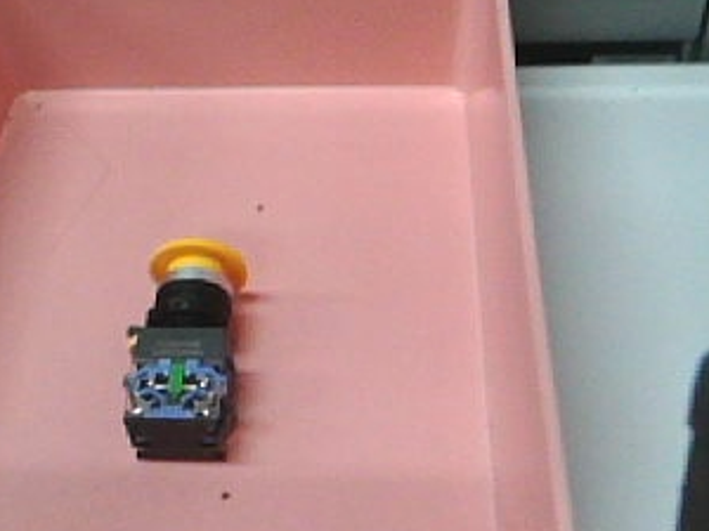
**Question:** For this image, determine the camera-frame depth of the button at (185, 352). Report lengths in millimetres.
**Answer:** about 410 mm

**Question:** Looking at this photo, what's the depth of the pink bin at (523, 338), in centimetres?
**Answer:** about 34.1 cm

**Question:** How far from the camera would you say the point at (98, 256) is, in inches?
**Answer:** about 19.0 in

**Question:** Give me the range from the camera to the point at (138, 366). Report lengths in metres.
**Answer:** about 0.410 m

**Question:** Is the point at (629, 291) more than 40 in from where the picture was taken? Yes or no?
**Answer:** no

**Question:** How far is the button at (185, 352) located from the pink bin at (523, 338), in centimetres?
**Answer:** about 12.8 cm

